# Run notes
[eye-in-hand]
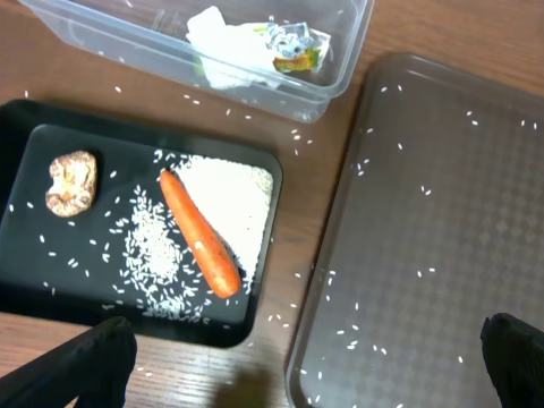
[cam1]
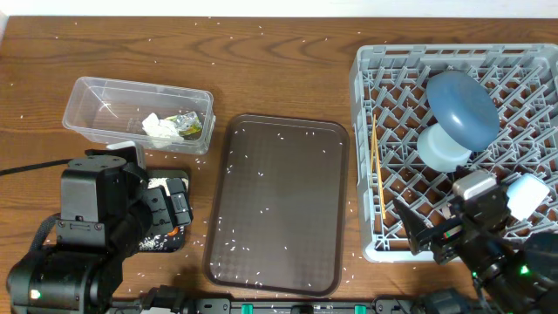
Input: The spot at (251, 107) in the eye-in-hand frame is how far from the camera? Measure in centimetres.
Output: 40.6 centimeters
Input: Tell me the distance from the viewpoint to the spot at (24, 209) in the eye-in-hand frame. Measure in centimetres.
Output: 38.1 centimeters
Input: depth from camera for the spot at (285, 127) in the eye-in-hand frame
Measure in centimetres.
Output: 40.4 centimeters
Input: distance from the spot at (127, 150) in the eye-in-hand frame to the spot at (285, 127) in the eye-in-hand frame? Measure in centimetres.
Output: 16.4 centimeters
